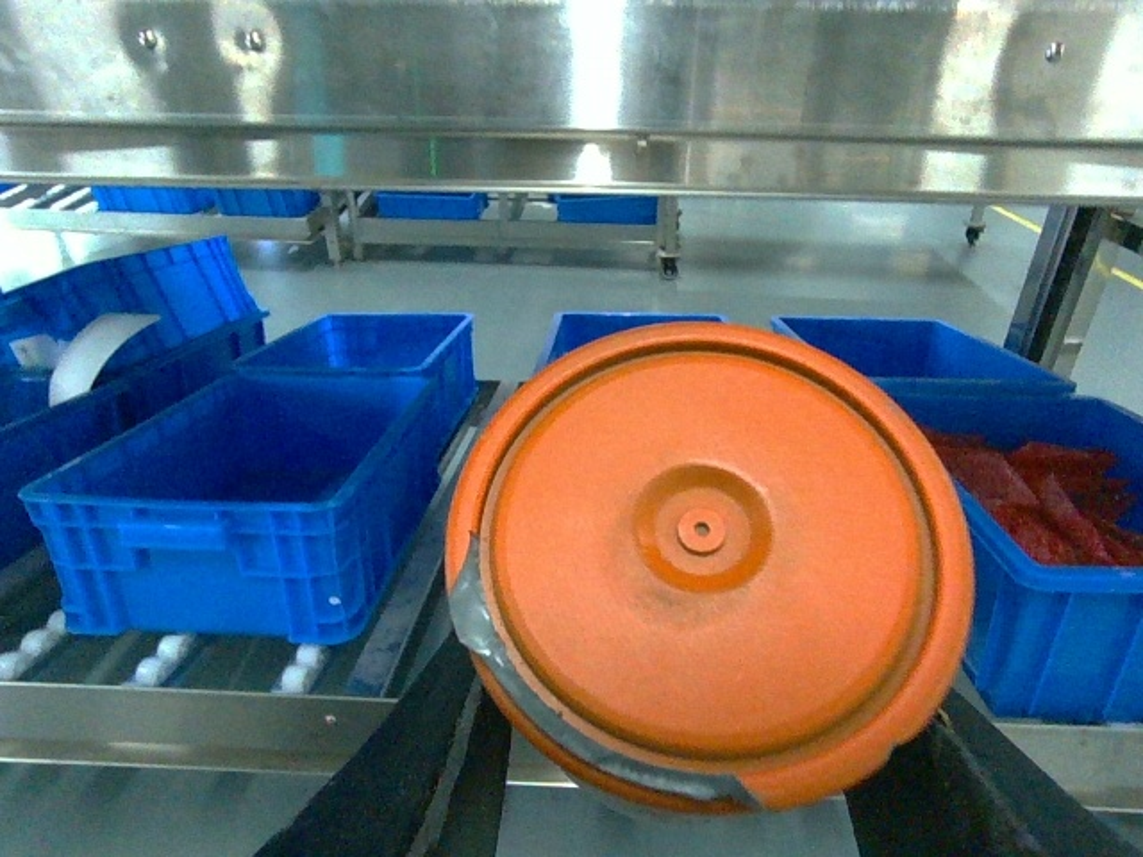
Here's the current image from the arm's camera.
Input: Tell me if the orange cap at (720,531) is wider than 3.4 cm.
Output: Yep.
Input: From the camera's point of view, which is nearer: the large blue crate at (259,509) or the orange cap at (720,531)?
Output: The orange cap.
